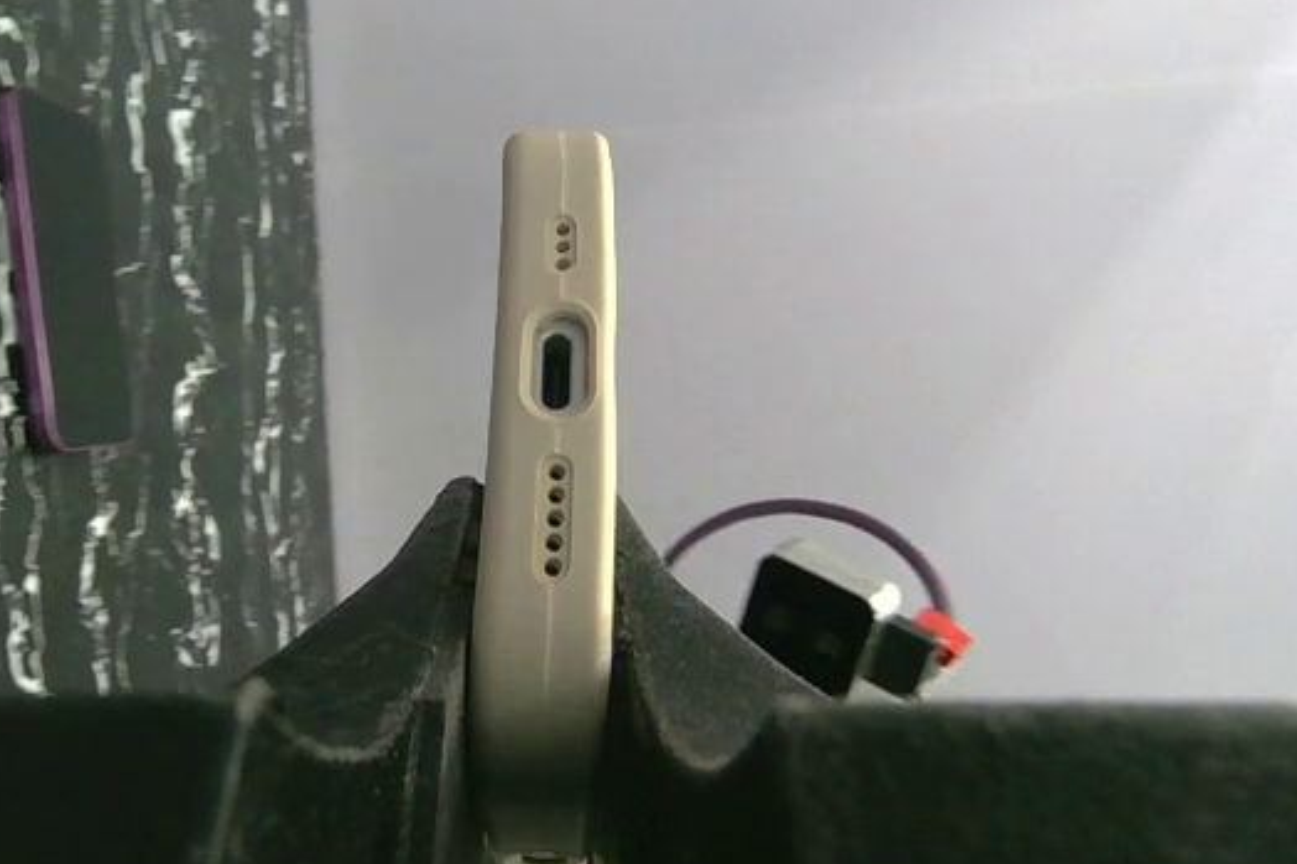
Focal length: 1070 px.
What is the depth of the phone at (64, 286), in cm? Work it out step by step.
Real size ≈ 14.6 cm
Edges: (44, 98), (82, 448)
Size in the image = sqrt((82 - 44)^2 + (448 - 98)^2) = 352 px
Depth = focal length * real size / size in the image = 1070 * 14.6 / 352 = 44.4 cm
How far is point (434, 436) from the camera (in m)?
0.831
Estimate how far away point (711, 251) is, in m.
0.829
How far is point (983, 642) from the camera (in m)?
0.762
